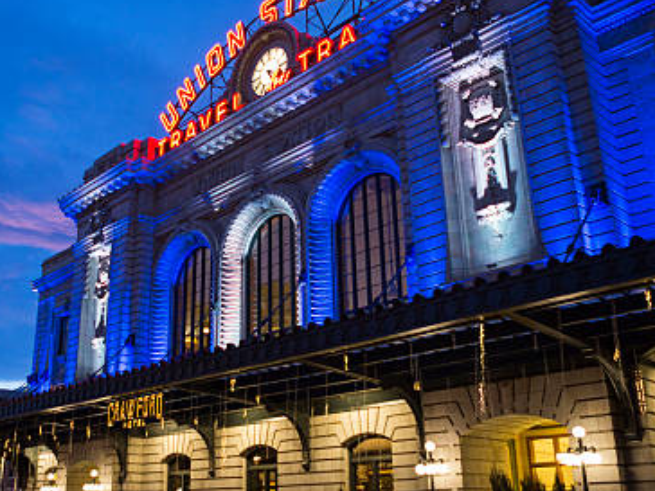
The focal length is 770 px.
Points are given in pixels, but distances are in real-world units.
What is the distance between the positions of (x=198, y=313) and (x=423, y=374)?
787 inches

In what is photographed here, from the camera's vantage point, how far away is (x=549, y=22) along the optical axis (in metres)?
29.0

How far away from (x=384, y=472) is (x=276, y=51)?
24.7m

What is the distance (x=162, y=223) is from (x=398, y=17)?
20.3m

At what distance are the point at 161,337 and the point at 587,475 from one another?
27.9m

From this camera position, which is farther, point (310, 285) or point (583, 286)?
point (310, 285)

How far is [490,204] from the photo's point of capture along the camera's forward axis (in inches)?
1135

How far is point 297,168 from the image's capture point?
126 feet

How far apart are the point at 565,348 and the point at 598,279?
6.51 metres

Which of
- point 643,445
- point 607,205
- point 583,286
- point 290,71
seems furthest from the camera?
point 290,71

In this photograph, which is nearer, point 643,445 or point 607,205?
point 643,445

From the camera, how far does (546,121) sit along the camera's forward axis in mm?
28095

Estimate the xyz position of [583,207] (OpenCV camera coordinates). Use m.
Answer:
(8.57, -1.28, 26.81)

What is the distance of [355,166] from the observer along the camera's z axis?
120ft

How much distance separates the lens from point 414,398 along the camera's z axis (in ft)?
89.6

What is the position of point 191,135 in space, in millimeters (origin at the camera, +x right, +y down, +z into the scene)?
(-8239, -6652, 46056)

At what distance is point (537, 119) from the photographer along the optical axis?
28.4m

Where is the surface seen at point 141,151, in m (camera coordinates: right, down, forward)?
(-11.85, -5.95, 48.08)

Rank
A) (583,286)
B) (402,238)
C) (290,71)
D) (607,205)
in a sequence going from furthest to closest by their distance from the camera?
(290,71) > (402,238) > (607,205) > (583,286)

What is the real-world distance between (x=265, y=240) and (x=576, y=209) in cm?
1874

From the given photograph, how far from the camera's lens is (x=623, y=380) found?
21719 mm

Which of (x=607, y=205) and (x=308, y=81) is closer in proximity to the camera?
(x=607, y=205)

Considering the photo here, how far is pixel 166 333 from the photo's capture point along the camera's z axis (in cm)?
4494
